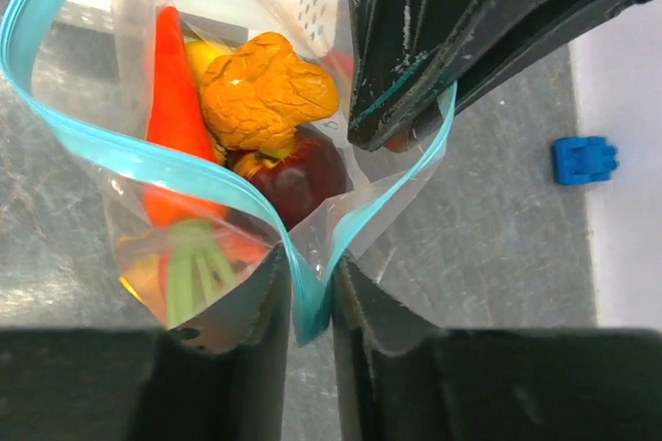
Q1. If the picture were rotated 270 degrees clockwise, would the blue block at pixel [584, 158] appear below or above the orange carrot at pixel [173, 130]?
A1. Above.

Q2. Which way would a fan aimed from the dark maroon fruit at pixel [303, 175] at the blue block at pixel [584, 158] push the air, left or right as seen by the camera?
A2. Right.

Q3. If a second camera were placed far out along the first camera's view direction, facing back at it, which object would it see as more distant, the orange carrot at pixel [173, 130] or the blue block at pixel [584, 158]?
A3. The orange carrot.

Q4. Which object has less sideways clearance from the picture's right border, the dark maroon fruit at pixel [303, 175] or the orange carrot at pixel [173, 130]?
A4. The dark maroon fruit.

